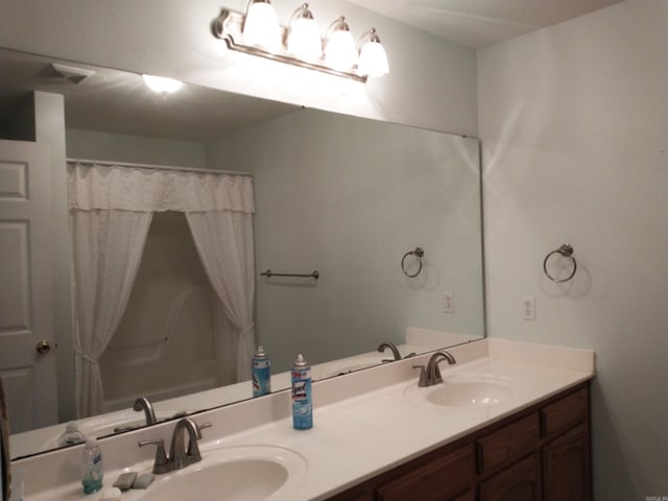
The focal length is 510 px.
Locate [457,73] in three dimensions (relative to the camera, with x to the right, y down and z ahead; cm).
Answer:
(60, -86, 248)

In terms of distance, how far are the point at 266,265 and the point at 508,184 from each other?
131 centimetres

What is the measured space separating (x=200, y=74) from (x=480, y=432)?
1455 mm

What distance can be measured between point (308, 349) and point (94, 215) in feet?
3.01

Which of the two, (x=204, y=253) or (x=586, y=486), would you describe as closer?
(x=204, y=253)

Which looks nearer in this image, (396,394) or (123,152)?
(123,152)

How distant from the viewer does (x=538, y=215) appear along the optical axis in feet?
7.77

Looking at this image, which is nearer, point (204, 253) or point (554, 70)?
point (204, 253)

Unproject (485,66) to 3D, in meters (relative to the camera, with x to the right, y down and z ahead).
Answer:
(0.76, -0.92, 2.55)

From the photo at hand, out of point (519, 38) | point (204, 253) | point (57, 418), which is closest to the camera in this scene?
point (57, 418)

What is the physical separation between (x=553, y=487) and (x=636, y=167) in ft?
4.33

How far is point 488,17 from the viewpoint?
2191mm

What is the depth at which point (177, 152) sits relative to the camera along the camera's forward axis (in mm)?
1596

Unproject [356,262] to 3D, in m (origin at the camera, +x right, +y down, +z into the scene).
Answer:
(0.10, 0.05, 2.22)

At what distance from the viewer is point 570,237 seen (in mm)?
2262

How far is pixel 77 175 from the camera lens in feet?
4.56

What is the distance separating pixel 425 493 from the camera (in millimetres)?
1475

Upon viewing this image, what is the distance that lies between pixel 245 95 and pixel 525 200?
1426 mm

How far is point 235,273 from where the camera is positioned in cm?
176

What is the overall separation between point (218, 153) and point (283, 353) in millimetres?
749

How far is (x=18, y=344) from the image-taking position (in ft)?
4.20

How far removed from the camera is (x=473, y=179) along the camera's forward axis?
257 cm

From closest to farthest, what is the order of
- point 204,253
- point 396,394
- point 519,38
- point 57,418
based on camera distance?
point 57,418 → point 204,253 → point 396,394 → point 519,38
